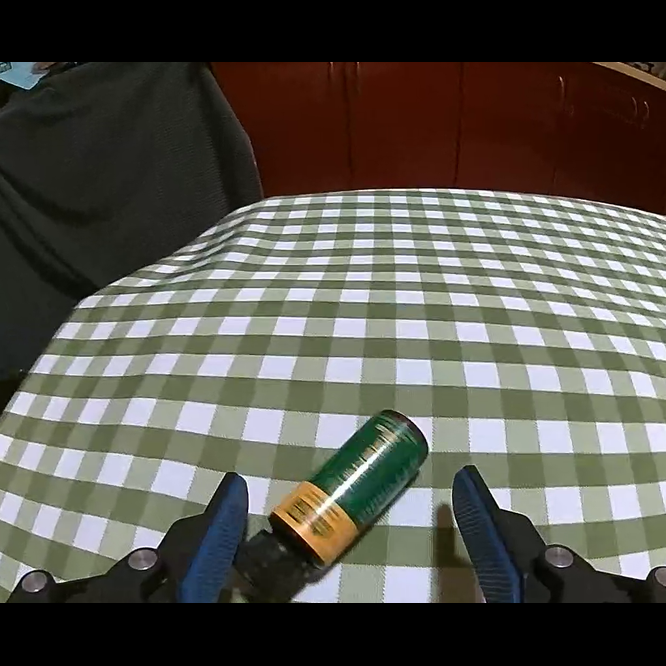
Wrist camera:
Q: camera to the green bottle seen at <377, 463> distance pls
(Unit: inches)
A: around 4.5 in
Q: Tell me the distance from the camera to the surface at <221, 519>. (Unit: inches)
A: around 3.5 in
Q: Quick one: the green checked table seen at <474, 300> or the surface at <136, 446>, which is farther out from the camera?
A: the green checked table seen at <474, 300>
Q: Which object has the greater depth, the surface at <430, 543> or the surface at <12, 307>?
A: the surface at <12, 307>
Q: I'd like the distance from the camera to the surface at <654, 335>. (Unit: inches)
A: around 6.9 in
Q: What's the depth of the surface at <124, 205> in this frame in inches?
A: around 42.0 in
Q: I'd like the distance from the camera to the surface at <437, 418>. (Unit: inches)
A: around 5.7 in
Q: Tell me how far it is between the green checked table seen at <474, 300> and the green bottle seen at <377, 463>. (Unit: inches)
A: around 4.8 in
